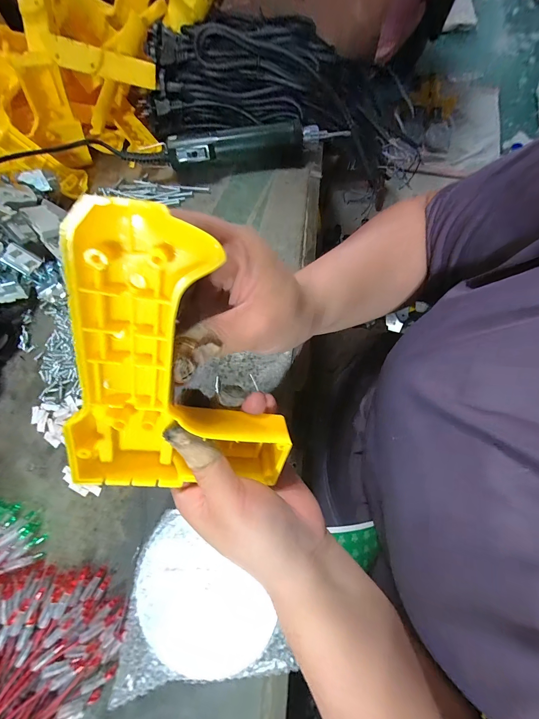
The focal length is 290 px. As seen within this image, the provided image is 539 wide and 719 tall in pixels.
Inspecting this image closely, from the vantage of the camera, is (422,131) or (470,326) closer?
(470,326)

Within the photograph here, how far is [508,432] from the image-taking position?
15.9cm

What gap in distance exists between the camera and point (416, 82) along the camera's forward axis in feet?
4.95

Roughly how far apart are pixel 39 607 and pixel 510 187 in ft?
1.61

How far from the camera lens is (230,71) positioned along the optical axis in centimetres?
38.1

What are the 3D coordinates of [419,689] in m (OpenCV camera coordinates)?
(0.089, 0.197, 0.167)

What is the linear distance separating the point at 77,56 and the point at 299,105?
0.27 m

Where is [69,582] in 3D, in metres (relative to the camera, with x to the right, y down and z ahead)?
(-0.174, 0.194, 0.244)

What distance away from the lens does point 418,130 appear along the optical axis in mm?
1369

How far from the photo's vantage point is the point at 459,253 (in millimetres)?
243

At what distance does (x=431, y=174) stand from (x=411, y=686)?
1.93m

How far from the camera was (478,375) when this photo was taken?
0.18 meters

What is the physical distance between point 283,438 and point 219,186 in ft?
1.29

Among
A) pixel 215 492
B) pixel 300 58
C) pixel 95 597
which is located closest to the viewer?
pixel 215 492

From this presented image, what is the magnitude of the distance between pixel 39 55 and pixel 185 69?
16.5cm

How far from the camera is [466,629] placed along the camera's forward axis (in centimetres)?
15.5

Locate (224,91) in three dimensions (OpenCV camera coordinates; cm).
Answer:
(-6.0, -35.5, 38.8)

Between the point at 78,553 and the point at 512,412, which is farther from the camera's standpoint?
the point at 78,553

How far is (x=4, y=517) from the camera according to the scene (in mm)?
261

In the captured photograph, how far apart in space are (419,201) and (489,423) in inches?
9.62

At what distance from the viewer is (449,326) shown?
212 mm

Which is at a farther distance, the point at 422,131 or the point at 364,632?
the point at 422,131

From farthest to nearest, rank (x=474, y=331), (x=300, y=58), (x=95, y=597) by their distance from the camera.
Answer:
1. (x=300, y=58)
2. (x=95, y=597)
3. (x=474, y=331)
